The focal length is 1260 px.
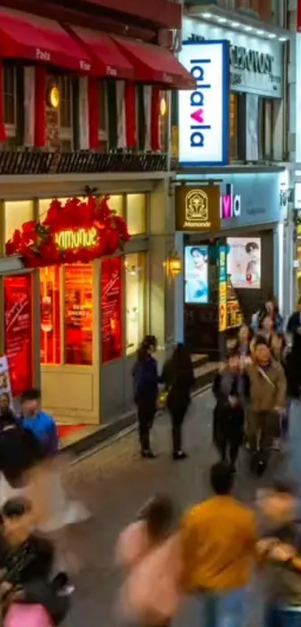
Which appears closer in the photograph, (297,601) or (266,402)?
(297,601)

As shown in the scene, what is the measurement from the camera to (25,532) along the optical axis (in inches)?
337

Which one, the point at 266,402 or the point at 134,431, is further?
the point at 134,431

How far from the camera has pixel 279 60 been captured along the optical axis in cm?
2999

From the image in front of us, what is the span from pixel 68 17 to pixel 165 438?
6.41 meters

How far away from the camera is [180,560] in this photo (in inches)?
338

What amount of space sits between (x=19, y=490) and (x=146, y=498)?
15.2ft

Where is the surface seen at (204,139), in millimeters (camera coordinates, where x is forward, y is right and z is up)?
(23225, 994, 3204)

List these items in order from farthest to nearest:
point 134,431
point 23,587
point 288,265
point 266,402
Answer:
point 288,265
point 134,431
point 266,402
point 23,587

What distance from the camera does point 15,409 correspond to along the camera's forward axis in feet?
53.4

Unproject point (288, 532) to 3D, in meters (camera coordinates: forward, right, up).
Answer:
(8.50, 0.93, -1.48)

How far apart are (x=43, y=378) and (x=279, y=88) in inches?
507

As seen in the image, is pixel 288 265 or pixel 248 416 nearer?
pixel 248 416

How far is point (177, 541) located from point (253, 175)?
1964 cm

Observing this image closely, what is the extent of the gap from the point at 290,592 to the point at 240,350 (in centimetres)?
913

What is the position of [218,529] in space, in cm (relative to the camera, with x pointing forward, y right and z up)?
(860, 47, -148)

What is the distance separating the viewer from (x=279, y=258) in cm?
3062

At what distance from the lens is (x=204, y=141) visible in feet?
76.2

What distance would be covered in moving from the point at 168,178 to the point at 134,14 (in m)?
3.50

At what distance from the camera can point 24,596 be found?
8.14 metres

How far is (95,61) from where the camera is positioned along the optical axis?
17281 millimetres

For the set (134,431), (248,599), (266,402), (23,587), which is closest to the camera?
(23,587)

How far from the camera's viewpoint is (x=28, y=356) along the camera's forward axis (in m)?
17.5
